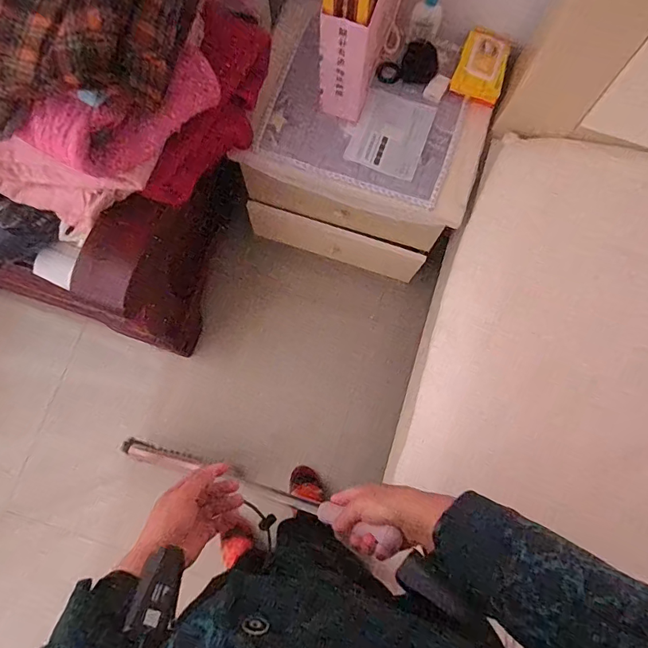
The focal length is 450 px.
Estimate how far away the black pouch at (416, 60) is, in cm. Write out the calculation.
Opposite edges: (419, 40), (419, 85)
Actual span ≈ 9.2 cm
Apparent span = 85 − 40 = 45 px
Distance = focal length × actual span / apparent span = 450 × 9.2 / 45 = 92.0 cm
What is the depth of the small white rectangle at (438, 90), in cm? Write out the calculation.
Opposite edges: (444, 75), (428, 100)
Actual span ≈ 6.1 cm
Apparent span = √((444 − 428)² + (100 − 75)²) = 30 px
Distance = focal length × actual span / apparent span = 450 × 6.1 / 30 = 91.5 cm
